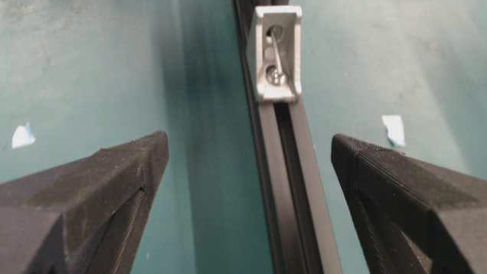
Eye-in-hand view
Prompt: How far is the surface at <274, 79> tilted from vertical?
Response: 80°

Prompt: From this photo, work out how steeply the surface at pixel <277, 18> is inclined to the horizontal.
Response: 90°

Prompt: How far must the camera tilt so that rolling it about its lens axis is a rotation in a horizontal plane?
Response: 33°

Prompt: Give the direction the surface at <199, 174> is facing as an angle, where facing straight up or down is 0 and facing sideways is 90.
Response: 0°

